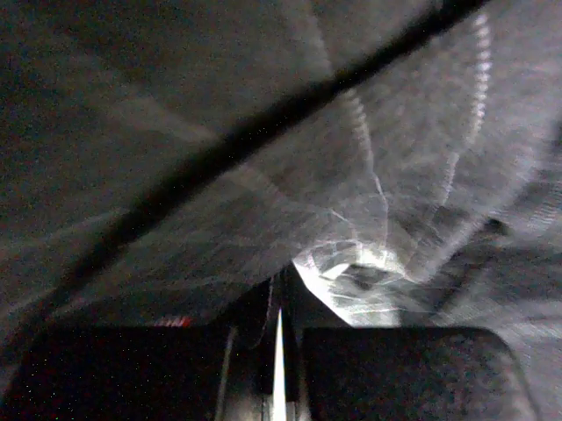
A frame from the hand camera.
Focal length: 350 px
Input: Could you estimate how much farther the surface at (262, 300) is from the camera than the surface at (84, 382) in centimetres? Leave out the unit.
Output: 6.4
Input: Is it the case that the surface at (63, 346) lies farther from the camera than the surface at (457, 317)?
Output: no
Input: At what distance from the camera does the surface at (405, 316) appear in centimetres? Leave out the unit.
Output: 19.2
